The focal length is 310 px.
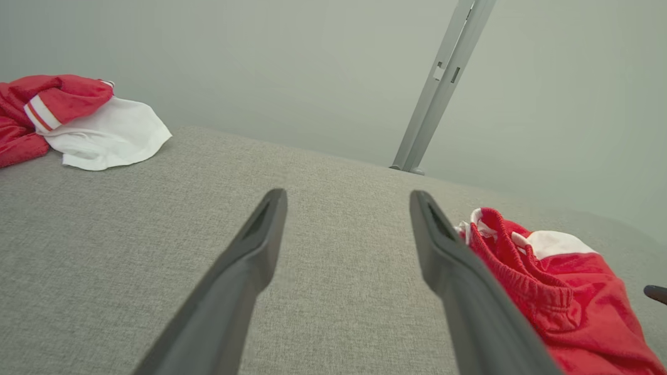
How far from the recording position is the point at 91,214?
9.26 inches

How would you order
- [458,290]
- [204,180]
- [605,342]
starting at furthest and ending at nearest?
[204,180] > [605,342] > [458,290]

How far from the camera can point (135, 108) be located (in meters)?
0.342

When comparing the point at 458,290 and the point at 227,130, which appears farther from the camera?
the point at 227,130

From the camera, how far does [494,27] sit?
62.7 cm

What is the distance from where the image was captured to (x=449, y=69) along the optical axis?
671 mm

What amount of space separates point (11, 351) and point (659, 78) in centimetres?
113.7

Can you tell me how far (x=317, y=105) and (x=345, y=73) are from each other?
0.093 meters

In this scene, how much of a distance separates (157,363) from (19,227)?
249mm

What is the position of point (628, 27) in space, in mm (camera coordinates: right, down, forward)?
(644, -350, 624)

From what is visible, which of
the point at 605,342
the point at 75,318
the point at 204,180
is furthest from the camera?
the point at 204,180

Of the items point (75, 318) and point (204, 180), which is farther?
point (204, 180)

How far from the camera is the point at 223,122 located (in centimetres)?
71.3

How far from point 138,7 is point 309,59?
34.8cm

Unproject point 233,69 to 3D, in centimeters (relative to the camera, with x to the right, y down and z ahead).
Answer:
(-21.4, -25.4, 65.1)

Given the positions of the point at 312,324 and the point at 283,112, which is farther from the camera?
the point at 283,112

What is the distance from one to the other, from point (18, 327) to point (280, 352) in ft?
0.479

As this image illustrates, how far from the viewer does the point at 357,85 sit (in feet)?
2.217

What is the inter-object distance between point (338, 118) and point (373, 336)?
1.866ft

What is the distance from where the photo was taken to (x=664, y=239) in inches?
37.27

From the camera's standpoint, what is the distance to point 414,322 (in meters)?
0.229

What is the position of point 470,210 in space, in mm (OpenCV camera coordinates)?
(180, 30, 401)

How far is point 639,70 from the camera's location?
671 millimetres
